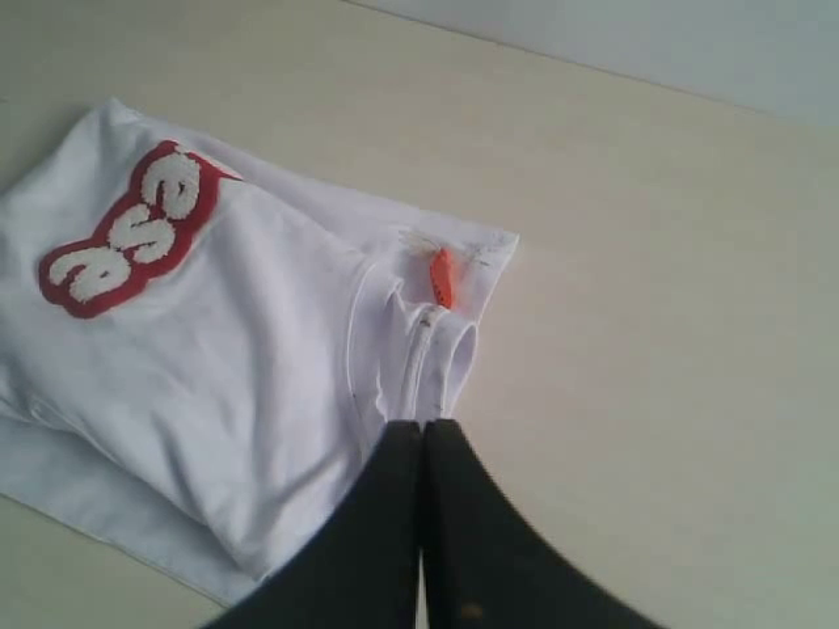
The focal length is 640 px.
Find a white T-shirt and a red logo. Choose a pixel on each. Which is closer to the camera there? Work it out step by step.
White T-shirt: pixel (231, 337), depth: about 36.0 cm
Red logo: pixel (144, 236), depth: about 39.7 cm
Depths: 36.0 < 39.7
Answer: white T-shirt
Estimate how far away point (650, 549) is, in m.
0.32
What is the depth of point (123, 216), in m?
0.41
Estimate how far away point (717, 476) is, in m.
0.34
